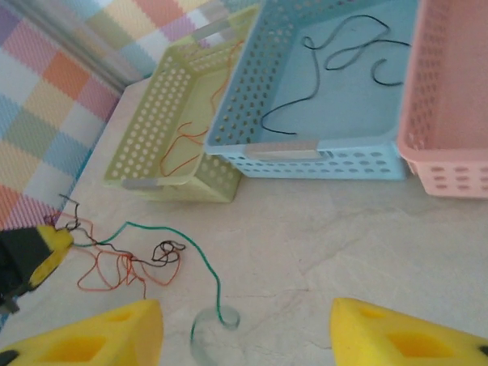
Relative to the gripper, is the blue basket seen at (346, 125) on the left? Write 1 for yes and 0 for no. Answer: 0
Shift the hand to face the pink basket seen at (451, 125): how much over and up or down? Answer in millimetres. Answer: 194 right; 2 up
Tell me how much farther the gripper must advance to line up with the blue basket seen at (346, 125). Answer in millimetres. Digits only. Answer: 293
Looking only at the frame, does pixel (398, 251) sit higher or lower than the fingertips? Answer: higher
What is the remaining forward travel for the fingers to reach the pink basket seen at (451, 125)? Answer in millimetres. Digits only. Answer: 225
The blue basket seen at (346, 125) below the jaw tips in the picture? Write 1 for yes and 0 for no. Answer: 0
